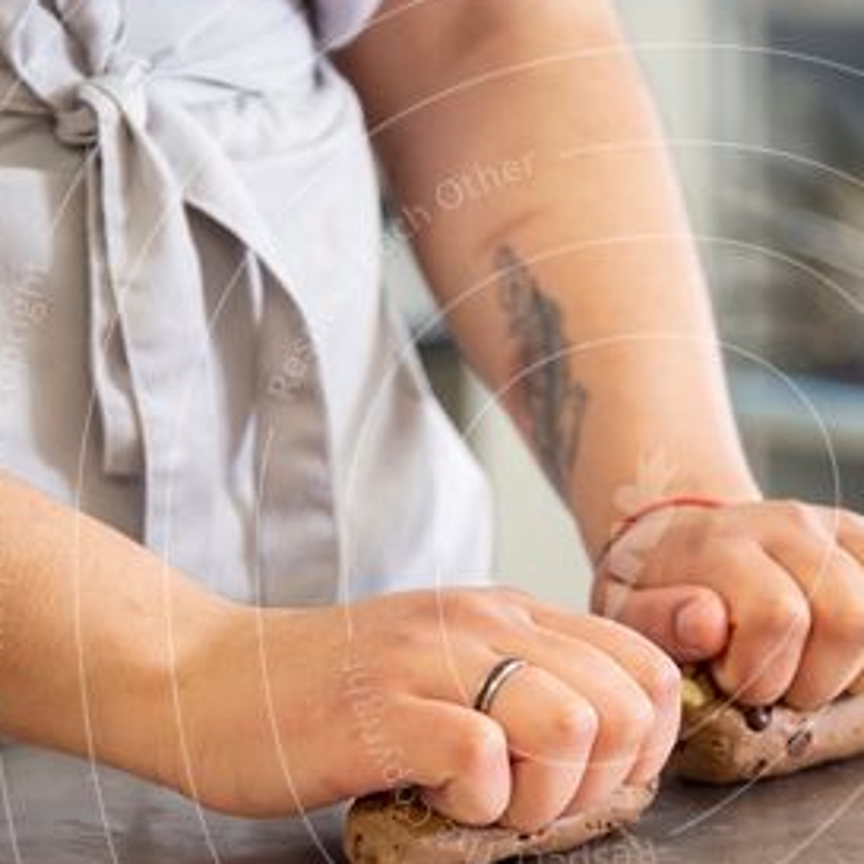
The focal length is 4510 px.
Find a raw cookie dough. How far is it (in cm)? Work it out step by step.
Position in the image: (466, 849)
Opposite edges: (346, 846), (653, 802)
Span in pixels = sqrt((653 - 346)^2 + (846 - 802)^2) = 310 px
Real span: about 9.4 cm
Depth = focal length * real span / span in pixels = 4510 * 9.4 / 310 = 136.8 cm
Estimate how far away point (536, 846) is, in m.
1.39
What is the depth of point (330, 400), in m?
1.65
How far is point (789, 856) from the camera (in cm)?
140.5
